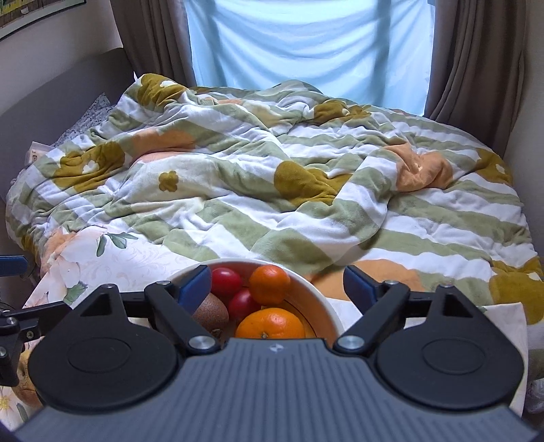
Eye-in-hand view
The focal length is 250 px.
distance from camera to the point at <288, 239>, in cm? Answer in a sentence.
Along the camera's viewing axis, the point at <288, 239> is 44.5 cm out.

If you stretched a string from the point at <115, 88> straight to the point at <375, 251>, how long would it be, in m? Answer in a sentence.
The 3D distance between the point at <115, 88> and the point at <375, 251> comes to 1.559 m.

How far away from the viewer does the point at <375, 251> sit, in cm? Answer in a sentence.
The distance between the lens and the point at <375, 251> is 47.9 cm.

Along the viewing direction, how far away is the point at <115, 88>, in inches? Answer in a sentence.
The point at <115, 88> is at a depth of 45.7 in.

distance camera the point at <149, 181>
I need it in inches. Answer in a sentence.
The distance between the lens and the point at <149, 181> is 25.6 in.

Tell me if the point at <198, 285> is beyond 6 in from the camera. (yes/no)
no

